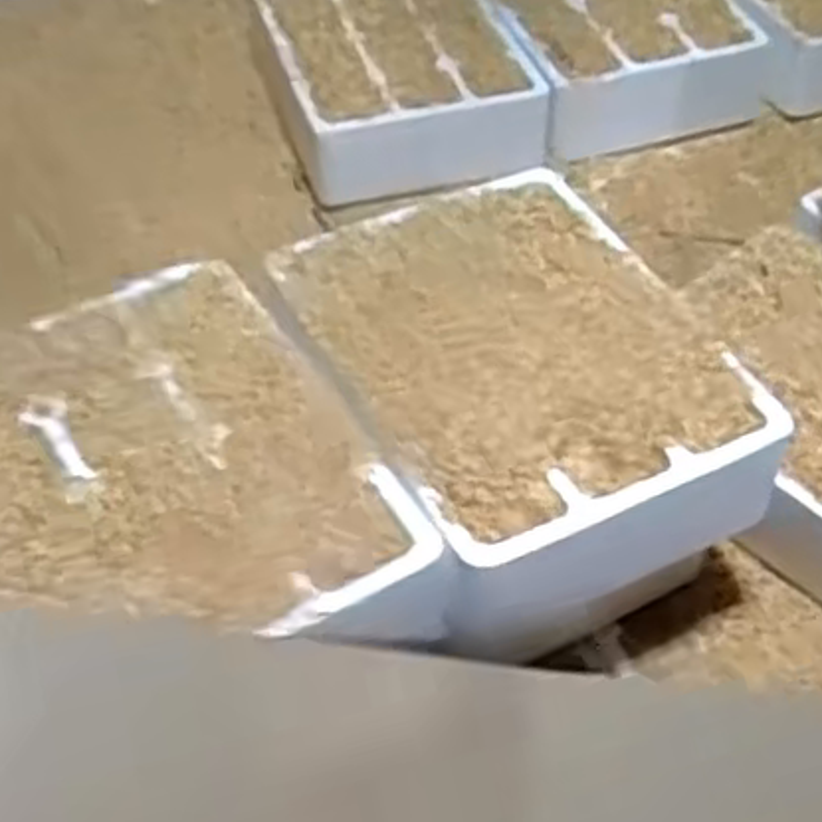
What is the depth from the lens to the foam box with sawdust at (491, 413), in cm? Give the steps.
Edge pixels: (428, 199), (629, 611)
Real size across the view ≈ 24.1 cm
Size in pixels = √((629 - 428)² + (611 - 199)²) = 458 px
Focal length ≈ 1260 px
Distance = focal length · real size / size in pixels = 1260 · 24.1 / 458 = 66.3 cm
